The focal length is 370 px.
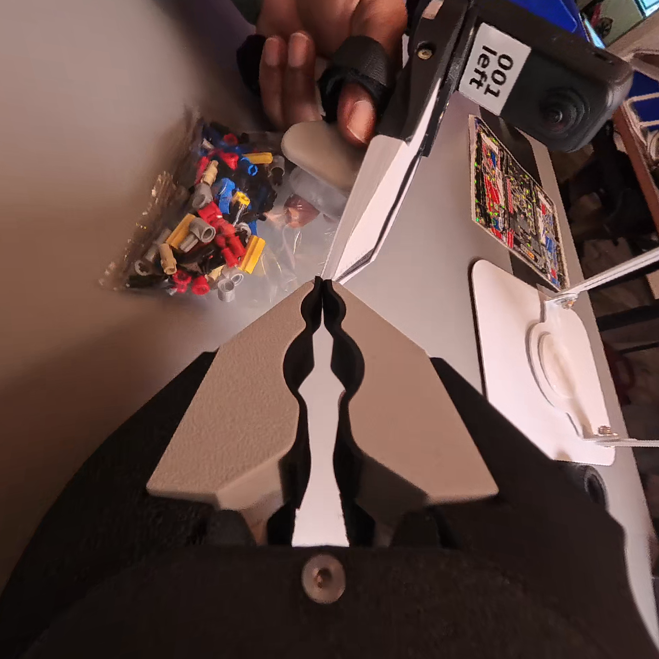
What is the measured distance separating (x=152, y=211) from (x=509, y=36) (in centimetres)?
19.6

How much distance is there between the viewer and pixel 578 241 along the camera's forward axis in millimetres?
2036

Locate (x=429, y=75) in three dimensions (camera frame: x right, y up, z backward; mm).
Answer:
(40, 102, -145)

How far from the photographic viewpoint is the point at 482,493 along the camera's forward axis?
0.214ft

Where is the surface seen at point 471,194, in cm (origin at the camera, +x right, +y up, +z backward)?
(14.2, 13.6, -36.9)

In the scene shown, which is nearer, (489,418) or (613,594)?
(613,594)

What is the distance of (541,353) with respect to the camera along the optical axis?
13.35 inches

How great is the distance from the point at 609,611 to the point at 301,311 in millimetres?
89

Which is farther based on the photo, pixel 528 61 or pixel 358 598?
pixel 528 61

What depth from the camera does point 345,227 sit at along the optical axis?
15.0 cm

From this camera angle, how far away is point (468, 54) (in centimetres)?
20.3

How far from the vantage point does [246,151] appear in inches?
6.87

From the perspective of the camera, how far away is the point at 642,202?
55.86 inches

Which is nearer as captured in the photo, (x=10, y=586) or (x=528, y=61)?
(x=10, y=586)

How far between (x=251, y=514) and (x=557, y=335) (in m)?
0.395

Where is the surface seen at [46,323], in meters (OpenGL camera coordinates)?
(-0.101, 0.002, -0.131)

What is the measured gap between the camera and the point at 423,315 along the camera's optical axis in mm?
266

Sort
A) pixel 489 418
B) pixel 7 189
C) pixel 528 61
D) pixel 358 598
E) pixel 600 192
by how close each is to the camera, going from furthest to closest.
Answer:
1. pixel 600 192
2. pixel 528 61
3. pixel 7 189
4. pixel 489 418
5. pixel 358 598

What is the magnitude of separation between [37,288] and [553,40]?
0.255 meters

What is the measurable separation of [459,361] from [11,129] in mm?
278

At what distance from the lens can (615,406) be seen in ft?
1.443

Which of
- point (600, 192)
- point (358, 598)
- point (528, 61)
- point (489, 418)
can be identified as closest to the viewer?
point (358, 598)

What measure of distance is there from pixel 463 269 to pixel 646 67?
21.6cm
